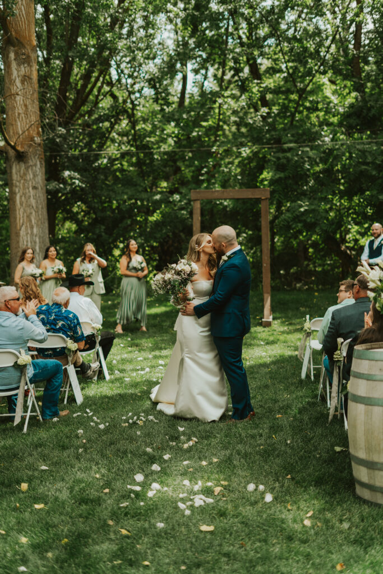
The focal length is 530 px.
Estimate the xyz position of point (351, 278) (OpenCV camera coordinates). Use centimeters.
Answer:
(593, -30, 1959)

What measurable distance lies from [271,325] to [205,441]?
727cm

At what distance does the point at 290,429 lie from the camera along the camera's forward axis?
5344mm

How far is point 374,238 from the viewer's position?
432 inches

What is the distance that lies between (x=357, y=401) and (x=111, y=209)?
17.5 meters

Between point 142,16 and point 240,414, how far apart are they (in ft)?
48.6

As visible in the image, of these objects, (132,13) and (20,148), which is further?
(132,13)

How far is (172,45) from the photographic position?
1822 centimetres

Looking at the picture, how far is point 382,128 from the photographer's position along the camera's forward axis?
16375mm

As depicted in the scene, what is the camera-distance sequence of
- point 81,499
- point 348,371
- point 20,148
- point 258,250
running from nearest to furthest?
point 81,499
point 348,371
point 20,148
point 258,250

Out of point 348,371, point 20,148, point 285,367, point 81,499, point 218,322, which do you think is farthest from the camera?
point 20,148

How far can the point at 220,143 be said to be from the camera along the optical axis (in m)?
17.6

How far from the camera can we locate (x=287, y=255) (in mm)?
21812

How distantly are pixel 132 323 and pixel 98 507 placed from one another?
918 centimetres

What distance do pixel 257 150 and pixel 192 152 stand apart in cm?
318

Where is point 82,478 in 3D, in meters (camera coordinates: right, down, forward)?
(-0.87, 1.54, 4.25)

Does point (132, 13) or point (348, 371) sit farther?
point (132, 13)

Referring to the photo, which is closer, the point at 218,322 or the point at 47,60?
the point at 218,322

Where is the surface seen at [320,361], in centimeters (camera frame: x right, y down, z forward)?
(205, 119, 842)

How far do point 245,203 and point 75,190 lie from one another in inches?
249

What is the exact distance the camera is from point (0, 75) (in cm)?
1240

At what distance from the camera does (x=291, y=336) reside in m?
10.7

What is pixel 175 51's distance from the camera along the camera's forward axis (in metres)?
17.7
